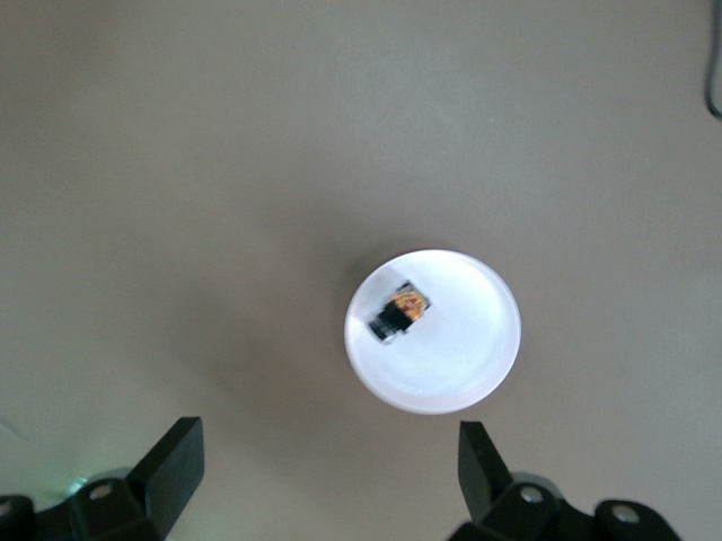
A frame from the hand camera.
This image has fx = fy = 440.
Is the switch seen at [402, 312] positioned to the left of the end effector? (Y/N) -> N
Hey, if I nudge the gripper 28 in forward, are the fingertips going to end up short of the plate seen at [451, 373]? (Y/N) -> N
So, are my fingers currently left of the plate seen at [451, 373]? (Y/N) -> Y
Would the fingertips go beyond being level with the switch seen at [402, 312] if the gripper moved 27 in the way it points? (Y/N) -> Y
